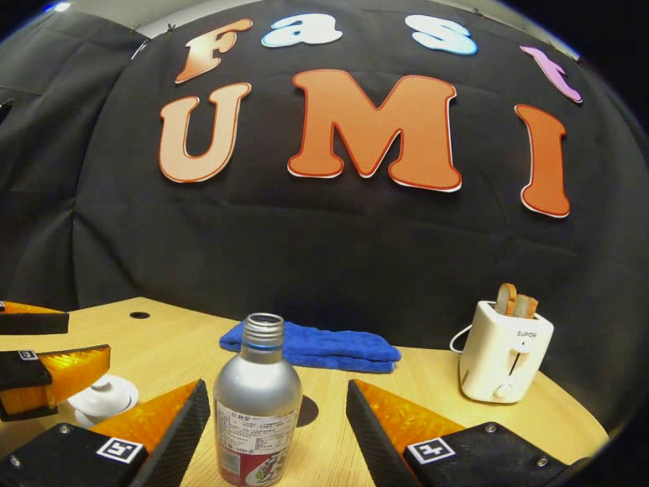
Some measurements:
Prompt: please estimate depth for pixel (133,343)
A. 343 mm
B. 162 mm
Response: A.

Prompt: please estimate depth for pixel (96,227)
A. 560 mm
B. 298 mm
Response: A.

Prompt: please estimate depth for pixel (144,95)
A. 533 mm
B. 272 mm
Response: A.

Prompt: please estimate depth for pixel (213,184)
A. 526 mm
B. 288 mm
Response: A.

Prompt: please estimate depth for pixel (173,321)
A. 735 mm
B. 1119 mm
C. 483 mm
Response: C.

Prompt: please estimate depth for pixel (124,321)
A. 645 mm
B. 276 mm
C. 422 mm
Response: C.

